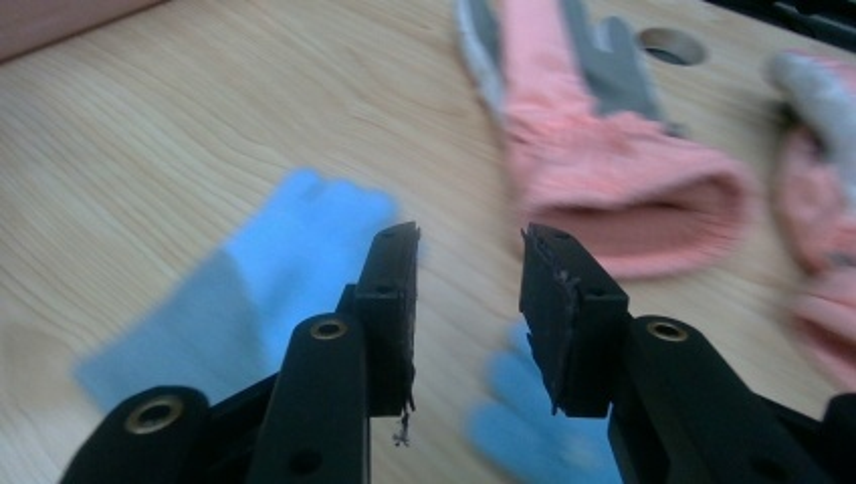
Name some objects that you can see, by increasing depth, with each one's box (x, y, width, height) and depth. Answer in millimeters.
blue glove: [466, 323, 156, 161], 154 mm
blue glove: [75, 169, 321, 242], 158 mm
pink and gray glove: [460, 0, 295, 278], 177 mm
pink and gray glove: [767, 50, 89, 341], 200 mm

